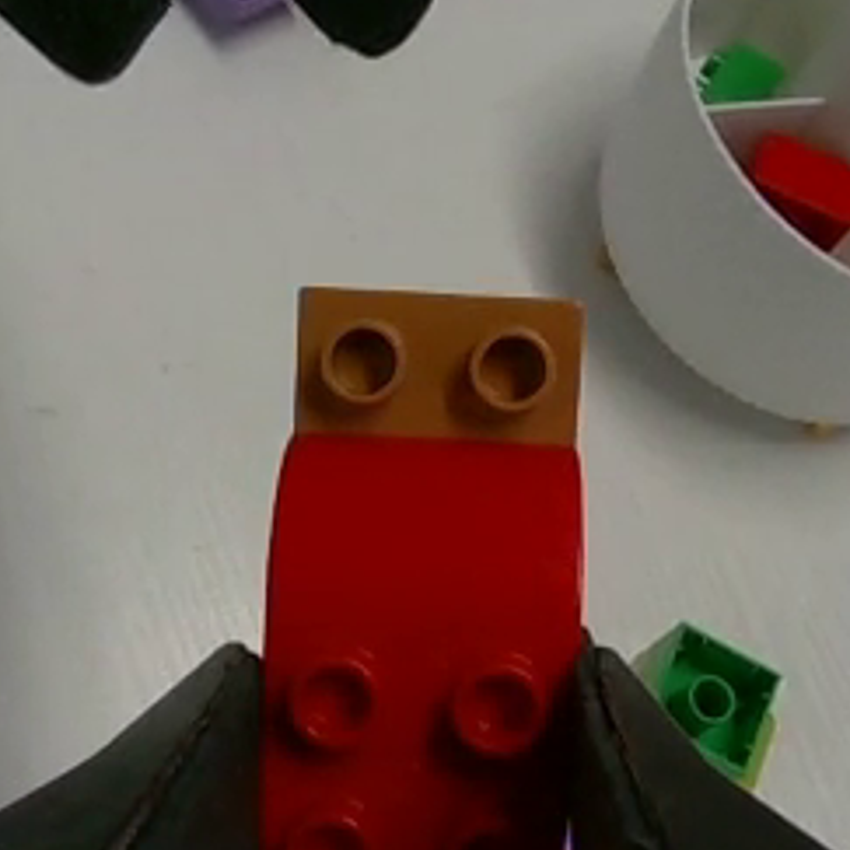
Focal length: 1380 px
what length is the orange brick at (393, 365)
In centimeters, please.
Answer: approx. 3.0 centimeters
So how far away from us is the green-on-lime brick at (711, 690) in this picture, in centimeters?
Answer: approx. 37.4 centimeters
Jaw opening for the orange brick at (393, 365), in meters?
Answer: approx. 0.015 meters
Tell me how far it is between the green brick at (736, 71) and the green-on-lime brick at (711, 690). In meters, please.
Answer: approx. 0.195 meters
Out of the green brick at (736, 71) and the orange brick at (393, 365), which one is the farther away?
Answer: the green brick
